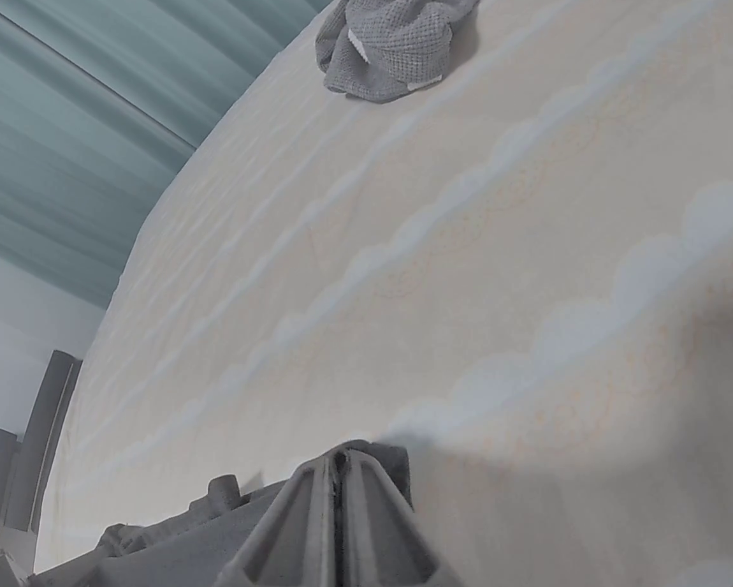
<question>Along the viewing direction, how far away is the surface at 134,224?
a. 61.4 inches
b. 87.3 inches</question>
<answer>a</answer>
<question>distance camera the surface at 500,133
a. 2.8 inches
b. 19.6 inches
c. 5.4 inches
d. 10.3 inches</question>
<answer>c</answer>
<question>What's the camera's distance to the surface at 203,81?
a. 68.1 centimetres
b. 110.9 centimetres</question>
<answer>b</answer>
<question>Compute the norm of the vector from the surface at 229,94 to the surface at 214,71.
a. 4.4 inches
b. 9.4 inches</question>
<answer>a</answer>
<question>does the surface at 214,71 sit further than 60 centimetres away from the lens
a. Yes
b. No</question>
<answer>a</answer>
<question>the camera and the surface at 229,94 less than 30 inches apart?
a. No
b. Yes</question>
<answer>a</answer>
